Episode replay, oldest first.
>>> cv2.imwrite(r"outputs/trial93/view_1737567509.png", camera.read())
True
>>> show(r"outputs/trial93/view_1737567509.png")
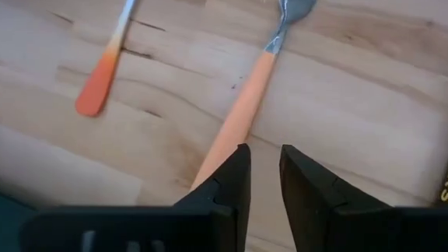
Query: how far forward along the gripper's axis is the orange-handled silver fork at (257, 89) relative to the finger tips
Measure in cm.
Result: 6.3cm or so.
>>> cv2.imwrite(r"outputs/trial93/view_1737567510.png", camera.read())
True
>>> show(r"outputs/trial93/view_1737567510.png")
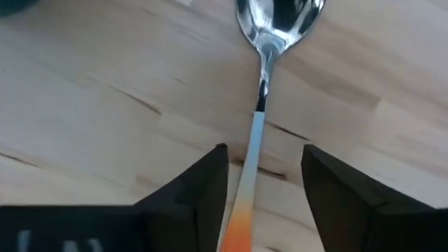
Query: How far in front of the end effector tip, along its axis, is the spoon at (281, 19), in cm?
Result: 1.4cm more.
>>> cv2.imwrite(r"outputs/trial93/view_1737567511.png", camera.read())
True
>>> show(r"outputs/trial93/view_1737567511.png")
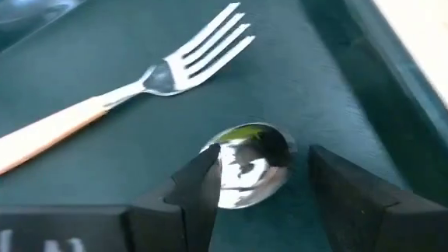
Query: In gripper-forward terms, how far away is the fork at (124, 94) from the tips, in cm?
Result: The fork at (124, 94): 3.7cm.
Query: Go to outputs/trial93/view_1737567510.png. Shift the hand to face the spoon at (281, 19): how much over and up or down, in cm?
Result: About 0.6cm right and 5.6cm up.
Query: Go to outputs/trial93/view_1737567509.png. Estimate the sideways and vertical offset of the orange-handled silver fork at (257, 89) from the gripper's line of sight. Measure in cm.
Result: 0.1cm left and 1.3cm up, roughly.
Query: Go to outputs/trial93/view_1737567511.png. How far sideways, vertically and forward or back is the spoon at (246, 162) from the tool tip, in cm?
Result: 0.9cm left, 0.4cm down and 0.1cm forward, relative to the hand.
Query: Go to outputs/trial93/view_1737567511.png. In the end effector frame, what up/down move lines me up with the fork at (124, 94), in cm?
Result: Moving 1.7cm up aligns it.
